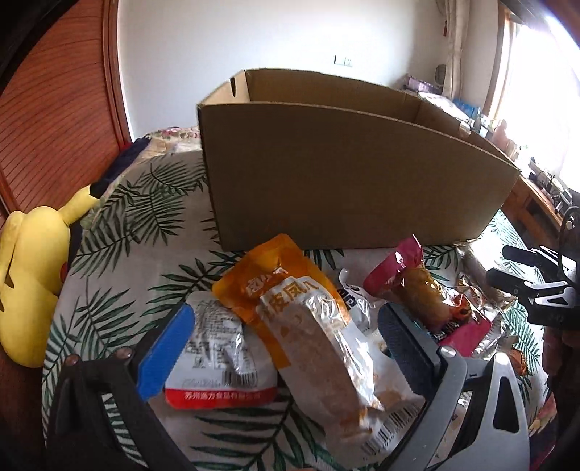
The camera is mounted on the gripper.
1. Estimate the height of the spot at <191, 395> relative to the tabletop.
Approximately 0.7 inches.
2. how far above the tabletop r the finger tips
Approximately 1.1 inches.
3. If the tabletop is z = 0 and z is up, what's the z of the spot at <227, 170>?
Approximately 3.2 inches.
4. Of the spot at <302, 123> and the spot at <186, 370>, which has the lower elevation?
The spot at <186, 370>.
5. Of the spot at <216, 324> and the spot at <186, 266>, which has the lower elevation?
The spot at <186, 266>.
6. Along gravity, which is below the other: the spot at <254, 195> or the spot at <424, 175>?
The spot at <254, 195>.
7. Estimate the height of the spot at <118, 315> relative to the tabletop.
Approximately 0.0 inches.
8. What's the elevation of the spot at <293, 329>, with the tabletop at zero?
Approximately 1.2 inches.
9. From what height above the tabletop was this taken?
Approximately 5.9 inches.
